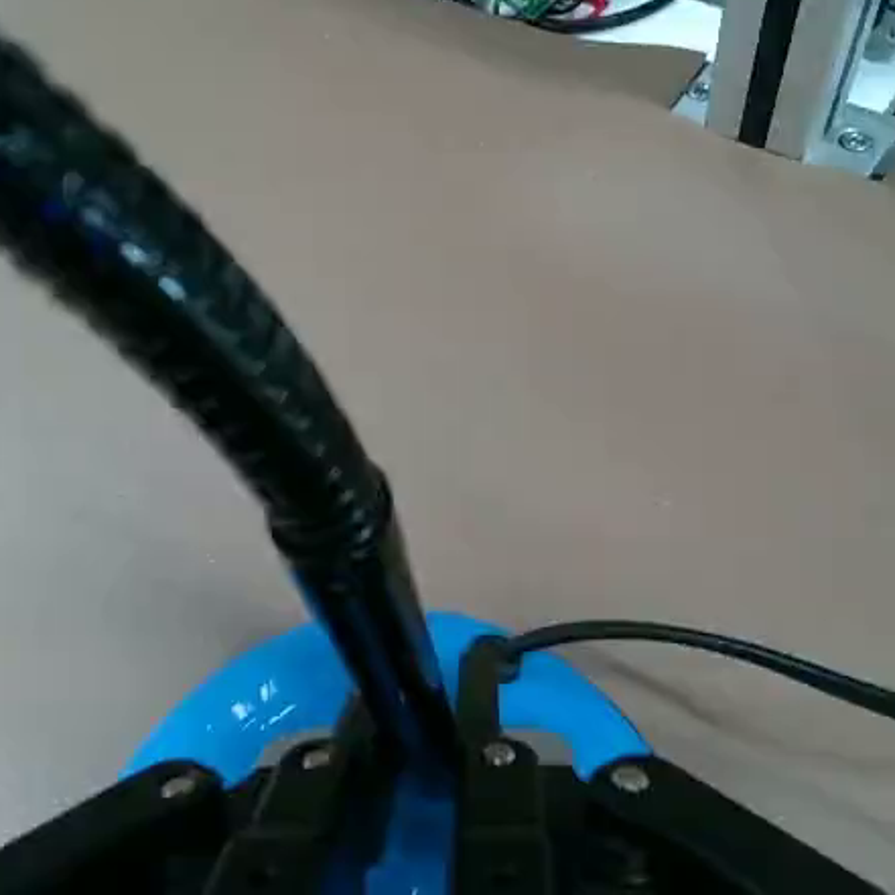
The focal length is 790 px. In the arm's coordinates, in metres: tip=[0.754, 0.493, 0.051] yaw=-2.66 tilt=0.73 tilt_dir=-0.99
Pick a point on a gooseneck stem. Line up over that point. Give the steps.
Gooseneck stem: pixel (173, 287)
Going straight down, the gripper lands at: (434, 686)
Error right in the picture ≈ -0.001 m
Error up in the picture ≈ -0.008 m (as if seen from straight overhead; perspective puts the point's pixel above the landing spot)
Picture right, in the arm's axes = (cos(yaw), sin(yaw)) = (cos(-2.66), sin(-2.66)) = (-0.886, -0.463)
Picture up, in the arm's axes = (-sin(yaw), cos(yaw)) = (0.463, -0.886)
Move = error right · picture right + error up · picture up = -0.001 · (-0.886, -0.463) + (-0.008) · (0.463, -0.886) = (-0.003, 0.008) m
New position = tip + move = (0.754, 0.493) + (-0.003, 0.008) = (0.751, 0.501) m
Distance to move = √((-0.003)² + 0.008²) = 0.009 m
Lined up before the move (within 0.02 m)? 0.009 < 0.02, so yes
